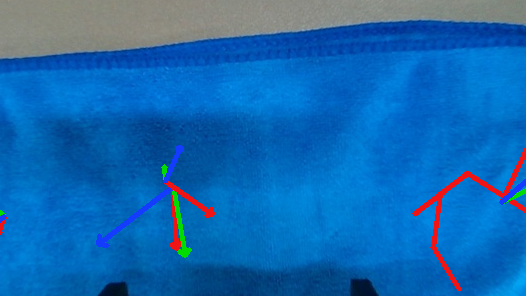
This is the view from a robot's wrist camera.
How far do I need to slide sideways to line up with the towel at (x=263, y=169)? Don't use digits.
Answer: One centimetre to the right.
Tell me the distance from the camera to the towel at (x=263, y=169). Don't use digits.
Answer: Sixteen centimetres.
